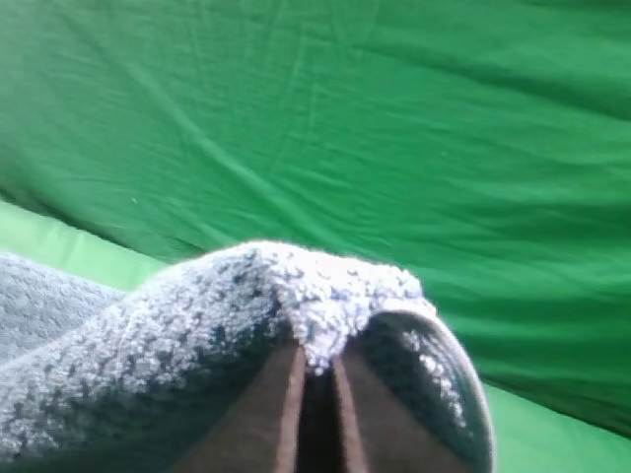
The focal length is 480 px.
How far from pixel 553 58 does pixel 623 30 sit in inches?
1.45

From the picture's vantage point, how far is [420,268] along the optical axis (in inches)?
17.75

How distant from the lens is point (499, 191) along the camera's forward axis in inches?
14.42

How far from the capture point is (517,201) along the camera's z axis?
1.198 ft

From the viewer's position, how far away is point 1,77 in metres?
0.493

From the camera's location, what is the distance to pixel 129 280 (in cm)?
56.9

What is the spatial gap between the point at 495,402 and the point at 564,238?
19.8 cm

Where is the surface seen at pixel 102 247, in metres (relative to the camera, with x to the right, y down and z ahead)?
(-0.262, 0.029, 0.601)

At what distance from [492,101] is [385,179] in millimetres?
108

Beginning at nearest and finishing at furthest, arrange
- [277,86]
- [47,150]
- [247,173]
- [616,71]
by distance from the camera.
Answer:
1. [616,71]
2. [277,86]
3. [247,173]
4. [47,150]

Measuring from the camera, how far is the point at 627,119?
0.296m

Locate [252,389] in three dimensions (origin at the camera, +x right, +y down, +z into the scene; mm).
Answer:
(-11, 30, 87)

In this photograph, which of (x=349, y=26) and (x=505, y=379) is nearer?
(x=349, y=26)

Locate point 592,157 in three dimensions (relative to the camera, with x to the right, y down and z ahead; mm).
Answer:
(181, -44, 320)

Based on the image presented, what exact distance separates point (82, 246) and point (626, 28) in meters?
0.581

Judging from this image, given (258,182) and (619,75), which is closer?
(619,75)

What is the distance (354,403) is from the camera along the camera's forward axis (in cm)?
8.3

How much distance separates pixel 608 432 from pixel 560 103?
34.0 centimetres

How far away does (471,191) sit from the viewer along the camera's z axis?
0.376 meters

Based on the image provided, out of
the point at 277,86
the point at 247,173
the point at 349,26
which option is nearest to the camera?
the point at 349,26

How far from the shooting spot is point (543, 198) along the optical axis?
0.355 meters

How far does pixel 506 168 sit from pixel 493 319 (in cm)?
17.0

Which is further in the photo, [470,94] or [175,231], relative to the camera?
[175,231]
